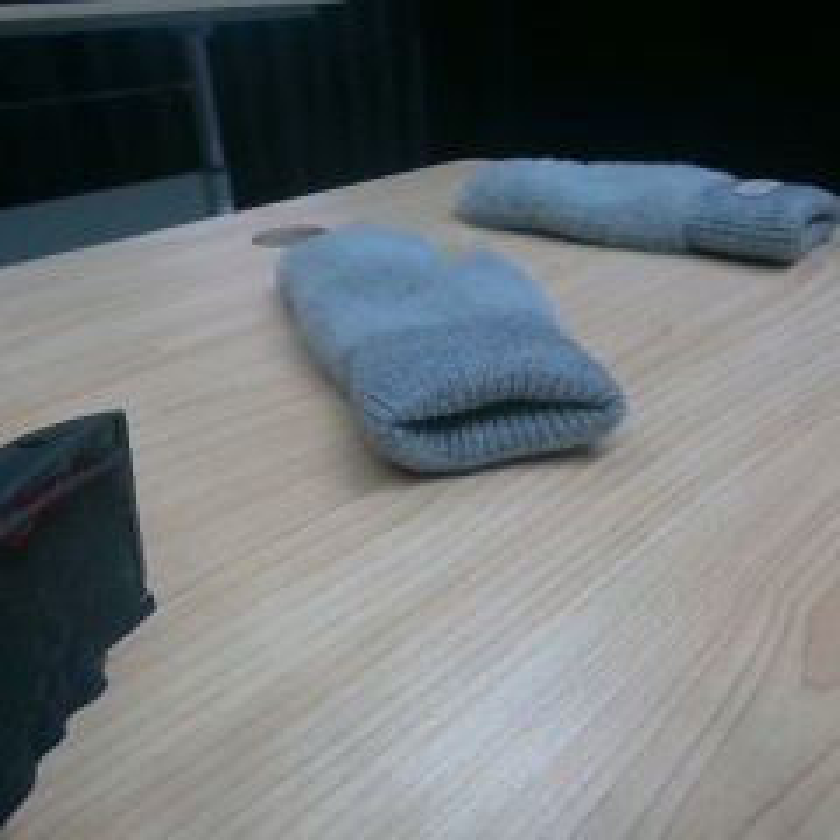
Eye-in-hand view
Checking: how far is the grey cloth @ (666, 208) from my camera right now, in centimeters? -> 41.5 centimeters.
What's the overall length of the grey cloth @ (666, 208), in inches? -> 8.5 inches.
